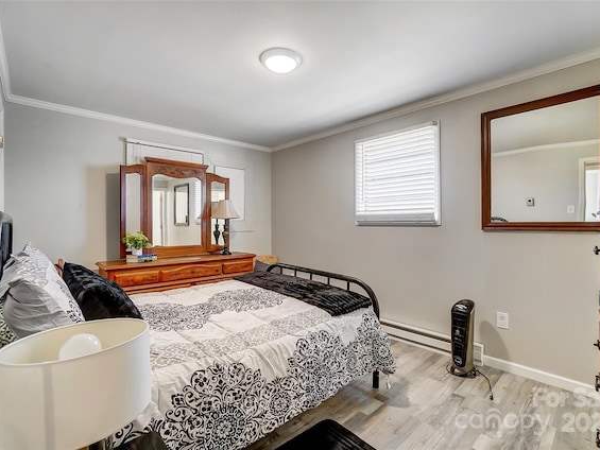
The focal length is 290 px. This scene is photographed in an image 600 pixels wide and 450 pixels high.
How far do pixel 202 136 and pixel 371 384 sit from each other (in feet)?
11.7

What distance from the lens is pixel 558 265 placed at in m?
2.20

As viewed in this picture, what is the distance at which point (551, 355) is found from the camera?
2.24 meters

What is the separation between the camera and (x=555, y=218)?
2.20 meters

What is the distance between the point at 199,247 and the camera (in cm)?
390

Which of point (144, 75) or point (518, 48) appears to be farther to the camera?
point (144, 75)

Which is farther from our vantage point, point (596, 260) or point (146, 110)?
point (146, 110)

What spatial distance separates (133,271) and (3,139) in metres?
1.59

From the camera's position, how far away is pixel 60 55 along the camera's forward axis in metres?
2.11

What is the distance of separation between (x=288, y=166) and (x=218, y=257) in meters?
1.78

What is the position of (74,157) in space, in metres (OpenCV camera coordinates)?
(-2.37, -0.71, 3.11)

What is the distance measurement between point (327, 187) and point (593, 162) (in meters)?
2.53

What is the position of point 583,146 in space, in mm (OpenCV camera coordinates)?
(2033, -560, 2081)

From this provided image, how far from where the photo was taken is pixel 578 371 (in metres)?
2.13

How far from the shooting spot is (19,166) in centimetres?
282

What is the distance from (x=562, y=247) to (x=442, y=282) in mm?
956

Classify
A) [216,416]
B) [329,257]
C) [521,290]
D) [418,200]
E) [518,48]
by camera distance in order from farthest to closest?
[329,257]
[418,200]
[521,290]
[518,48]
[216,416]

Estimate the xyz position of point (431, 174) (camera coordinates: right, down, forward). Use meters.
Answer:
(1.31, -0.50, 2.91)

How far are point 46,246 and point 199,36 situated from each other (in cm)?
260

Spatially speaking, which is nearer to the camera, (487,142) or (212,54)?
(212,54)

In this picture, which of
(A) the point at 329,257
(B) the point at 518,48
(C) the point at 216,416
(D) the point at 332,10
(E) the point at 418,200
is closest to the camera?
(C) the point at 216,416

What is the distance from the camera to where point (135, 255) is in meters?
3.19

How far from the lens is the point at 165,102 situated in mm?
2923
